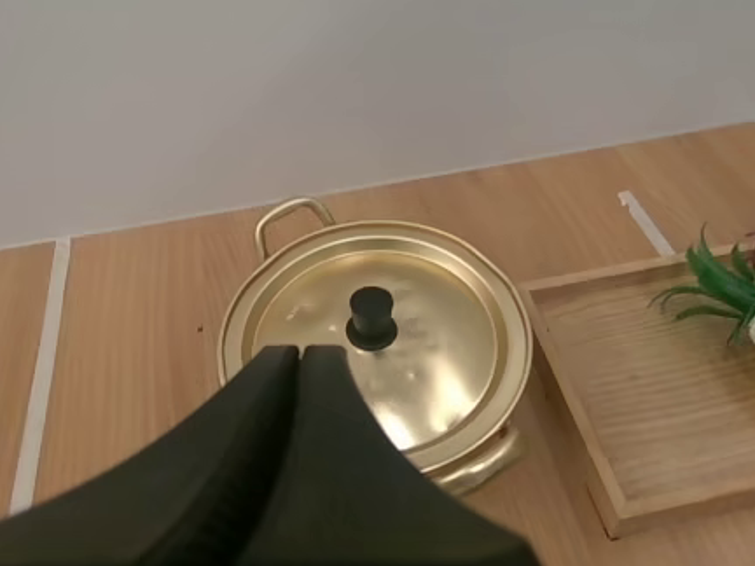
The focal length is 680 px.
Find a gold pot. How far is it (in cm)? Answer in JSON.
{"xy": [430, 327], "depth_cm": 37.2}
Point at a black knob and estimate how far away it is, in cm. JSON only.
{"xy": [373, 329], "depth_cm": 35.2}
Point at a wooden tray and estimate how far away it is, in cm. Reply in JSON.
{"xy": [687, 425], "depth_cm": 39.2}
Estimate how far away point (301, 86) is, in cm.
49.2
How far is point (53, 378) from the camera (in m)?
0.444
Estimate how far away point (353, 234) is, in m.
0.424
